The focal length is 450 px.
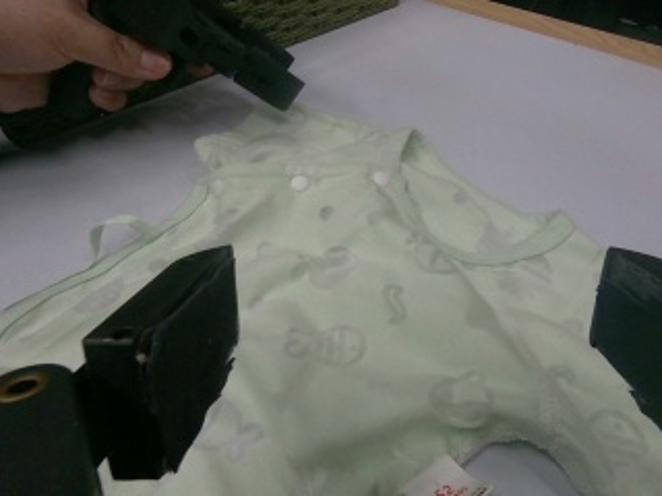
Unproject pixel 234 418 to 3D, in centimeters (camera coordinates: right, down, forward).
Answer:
(-3.6, 6.5, 17.5)

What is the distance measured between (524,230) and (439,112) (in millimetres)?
129

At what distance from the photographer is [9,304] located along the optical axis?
0.231 metres

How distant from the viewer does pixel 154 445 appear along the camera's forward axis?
0.066 meters

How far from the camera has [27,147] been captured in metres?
0.334

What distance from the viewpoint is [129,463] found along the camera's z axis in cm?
6.8

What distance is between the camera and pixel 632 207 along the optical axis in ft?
0.761

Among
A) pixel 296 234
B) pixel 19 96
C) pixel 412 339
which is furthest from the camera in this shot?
pixel 19 96

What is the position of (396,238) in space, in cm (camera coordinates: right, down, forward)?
(3.1, -0.4, 20.9)

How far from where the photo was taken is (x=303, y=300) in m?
0.206

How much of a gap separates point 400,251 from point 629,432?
11.2 centimetres

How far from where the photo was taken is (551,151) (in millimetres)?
273

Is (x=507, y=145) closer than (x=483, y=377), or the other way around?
(x=483, y=377)

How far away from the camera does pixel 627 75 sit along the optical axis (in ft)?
1.096

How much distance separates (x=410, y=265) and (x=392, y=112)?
16.5cm

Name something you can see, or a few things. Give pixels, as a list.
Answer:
- thin tie strip (118,228)
- small label (445,486)

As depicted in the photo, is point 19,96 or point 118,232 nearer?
point 118,232

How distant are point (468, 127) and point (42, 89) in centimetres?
27.2
